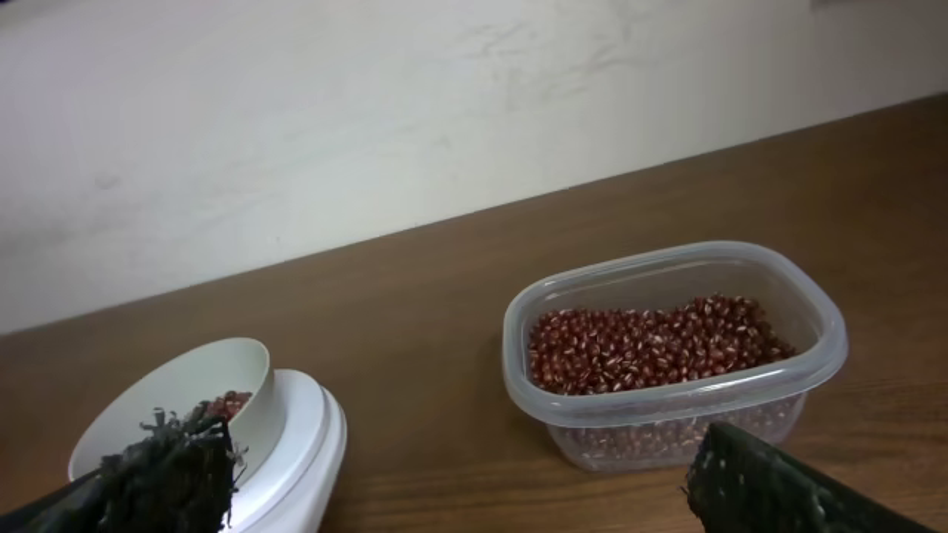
### How far is the fingertip position from the bowl at 630,430, in millimetres? Reply in plain English.
The distance separating the bowl at 630,430 from the fingertips is 168 mm.

